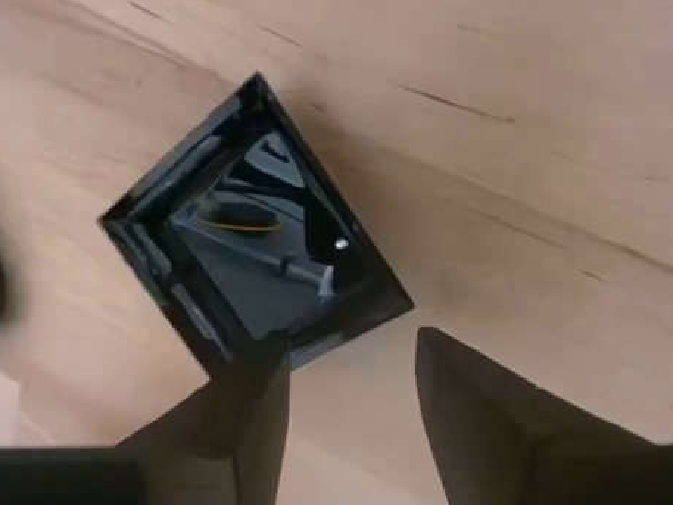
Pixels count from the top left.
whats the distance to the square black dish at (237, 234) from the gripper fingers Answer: ~1.8 inches.
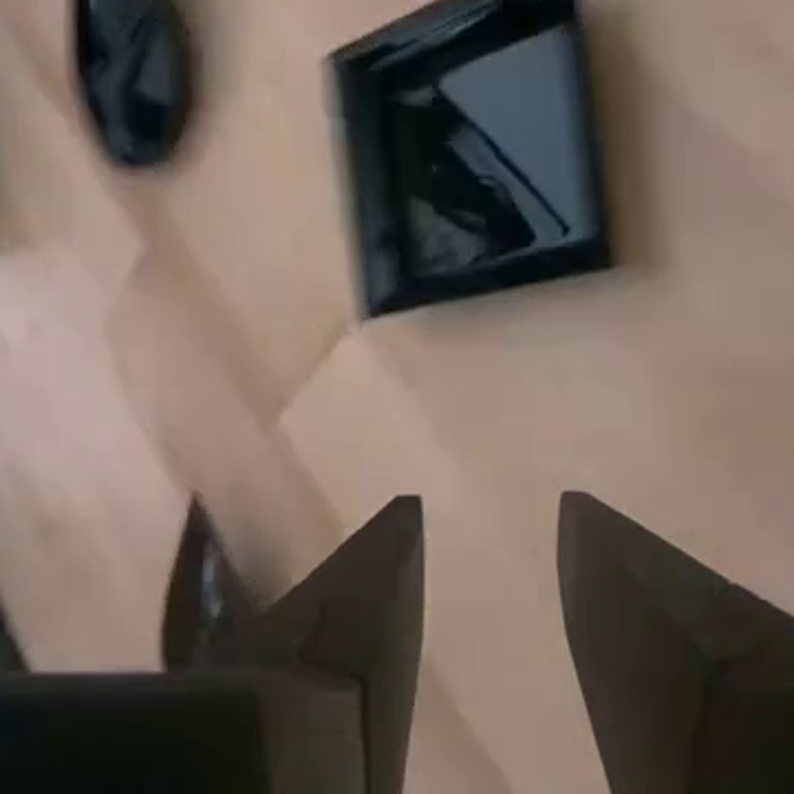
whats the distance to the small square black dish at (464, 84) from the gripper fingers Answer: ~3.6 inches.
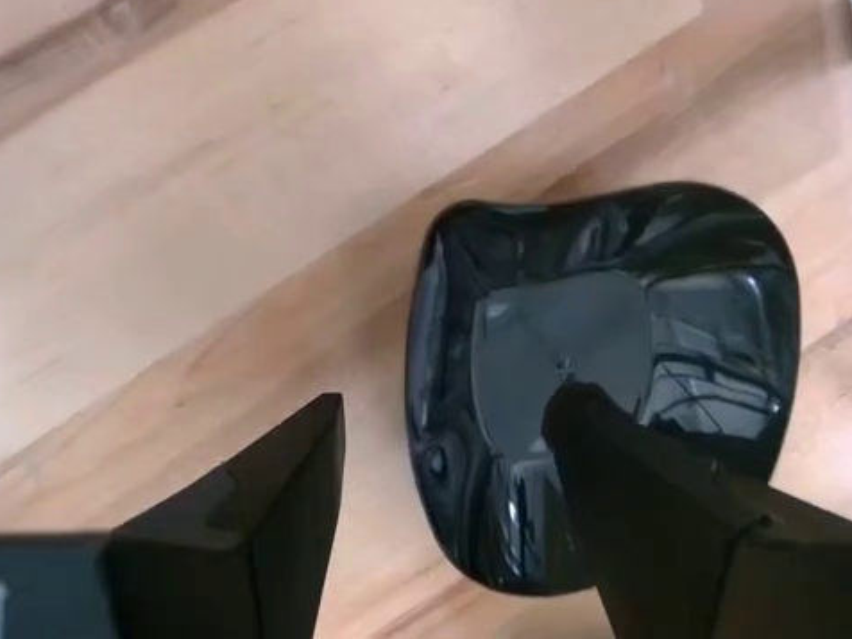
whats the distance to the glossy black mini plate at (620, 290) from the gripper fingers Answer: ~1.5 inches.
